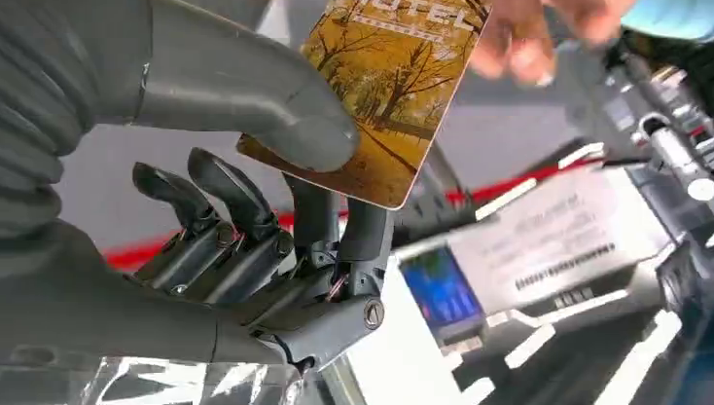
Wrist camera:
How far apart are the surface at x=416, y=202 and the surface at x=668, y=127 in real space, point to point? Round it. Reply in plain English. The distance from the surface at x=416, y=202 to the surface at x=668, y=127 is 3 feet.
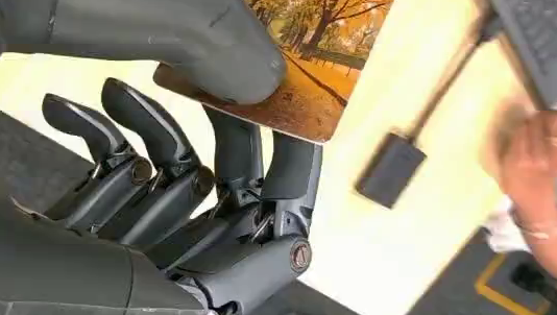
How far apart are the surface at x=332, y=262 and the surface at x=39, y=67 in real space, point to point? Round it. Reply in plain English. The distance from the surface at x=332, y=262 to the surface at x=39, y=67 is 1 foot.
